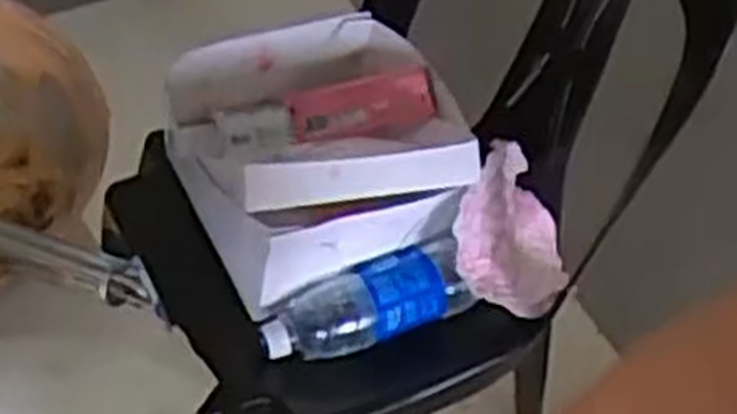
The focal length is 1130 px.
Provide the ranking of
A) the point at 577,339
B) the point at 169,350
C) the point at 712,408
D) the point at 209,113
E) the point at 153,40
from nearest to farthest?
the point at 712,408
the point at 169,350
the point at 209,113
the point at 577,339
the point at 153,40

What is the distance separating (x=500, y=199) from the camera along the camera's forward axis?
1020mm

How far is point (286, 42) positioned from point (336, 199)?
206mm

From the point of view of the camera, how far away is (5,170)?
605 mm

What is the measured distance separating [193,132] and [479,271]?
298 mm

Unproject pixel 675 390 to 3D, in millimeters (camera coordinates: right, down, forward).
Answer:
(101, 60, 370)

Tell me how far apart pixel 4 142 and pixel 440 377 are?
465 millimetres

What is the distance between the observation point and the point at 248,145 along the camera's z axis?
1061 millimetres

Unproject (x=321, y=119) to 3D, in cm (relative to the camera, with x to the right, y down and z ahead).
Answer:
(-4.4, -8.3, 108.0)

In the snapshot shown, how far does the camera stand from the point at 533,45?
1045 millimetres

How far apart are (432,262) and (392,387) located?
0.379ft

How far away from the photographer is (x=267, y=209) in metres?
0.891

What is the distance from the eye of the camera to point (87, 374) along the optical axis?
22.40 inches

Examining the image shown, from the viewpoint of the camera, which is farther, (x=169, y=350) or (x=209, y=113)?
(x=209, y=113)

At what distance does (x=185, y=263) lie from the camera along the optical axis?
3.300ft

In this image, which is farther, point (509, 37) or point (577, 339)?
point (577, 339)

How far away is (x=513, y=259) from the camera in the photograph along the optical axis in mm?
1020

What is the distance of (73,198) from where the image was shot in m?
0.572

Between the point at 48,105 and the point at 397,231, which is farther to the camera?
the point at 397,231

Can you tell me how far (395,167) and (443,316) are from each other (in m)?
0.147

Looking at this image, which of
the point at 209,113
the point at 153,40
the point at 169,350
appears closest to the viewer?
the point at 169,350

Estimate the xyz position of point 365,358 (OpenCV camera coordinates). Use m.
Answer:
(-0.002, 0.129, 0.971)

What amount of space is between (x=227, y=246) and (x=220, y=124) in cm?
11.9
